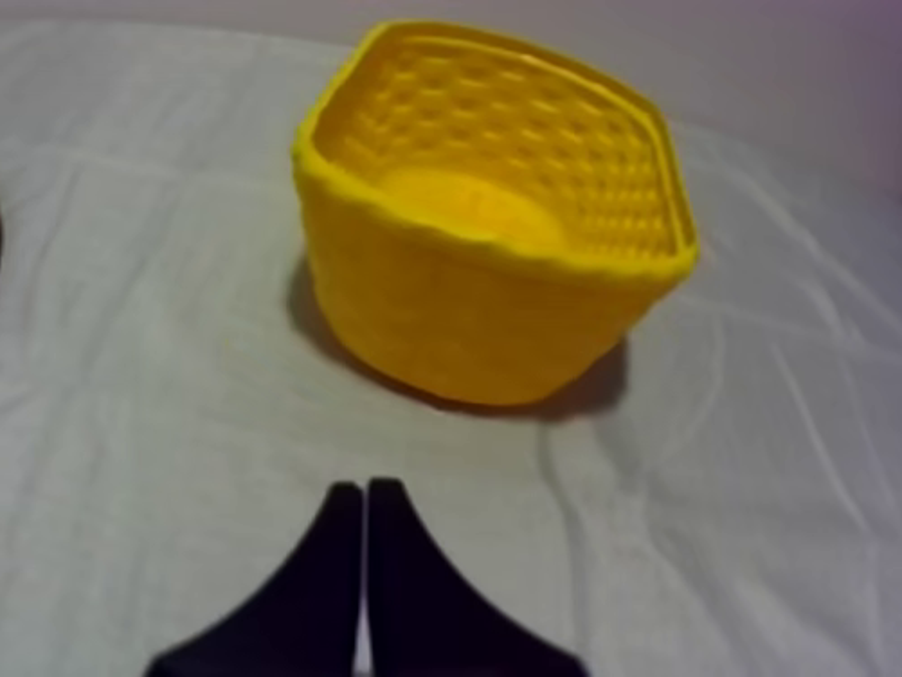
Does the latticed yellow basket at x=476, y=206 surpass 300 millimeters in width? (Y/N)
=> N
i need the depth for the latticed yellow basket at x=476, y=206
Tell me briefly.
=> Looks like 449 millimeters.
